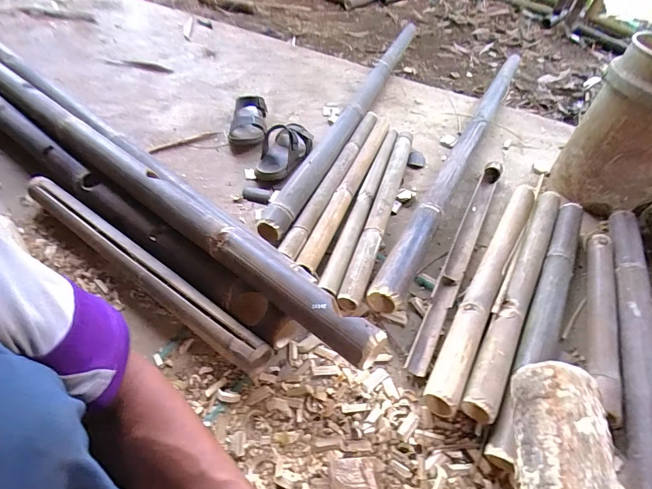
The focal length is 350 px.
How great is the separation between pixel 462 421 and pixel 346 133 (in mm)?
753

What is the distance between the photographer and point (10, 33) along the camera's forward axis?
124.5 centimetres

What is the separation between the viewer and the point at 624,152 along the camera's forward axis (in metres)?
0.813

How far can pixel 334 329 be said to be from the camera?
51.7 cm

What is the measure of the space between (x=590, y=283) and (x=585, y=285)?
0.011 meters

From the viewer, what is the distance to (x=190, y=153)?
0.945 meters

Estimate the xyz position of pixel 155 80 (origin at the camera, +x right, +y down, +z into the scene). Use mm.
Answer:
(-548, -529, 1130)

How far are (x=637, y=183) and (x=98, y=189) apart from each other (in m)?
1.225

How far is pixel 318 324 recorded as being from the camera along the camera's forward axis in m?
0.529

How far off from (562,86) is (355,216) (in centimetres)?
172.7

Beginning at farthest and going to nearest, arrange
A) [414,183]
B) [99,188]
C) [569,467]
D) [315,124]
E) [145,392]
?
1. [315,124]
2. [414,183]
3. [99,188]
4. [145,392]
5. [569,467]

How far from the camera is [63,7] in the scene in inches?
53.95

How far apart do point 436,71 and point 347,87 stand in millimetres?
846

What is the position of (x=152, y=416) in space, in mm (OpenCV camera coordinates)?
(-143, 142, 290)

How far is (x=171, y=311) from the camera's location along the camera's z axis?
2.035 feet

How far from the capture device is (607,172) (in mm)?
860

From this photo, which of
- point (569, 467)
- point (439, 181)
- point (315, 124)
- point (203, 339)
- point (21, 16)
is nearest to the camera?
point (569, 467)

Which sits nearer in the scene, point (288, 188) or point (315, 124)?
point (288, 188)

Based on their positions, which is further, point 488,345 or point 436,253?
point 436,253

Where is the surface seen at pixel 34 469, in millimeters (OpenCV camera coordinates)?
(-132, 102, 158)

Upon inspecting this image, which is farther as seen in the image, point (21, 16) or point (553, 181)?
point (21, 16)

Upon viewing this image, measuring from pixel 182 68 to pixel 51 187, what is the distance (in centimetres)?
67.7

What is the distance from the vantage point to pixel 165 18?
4.697ft
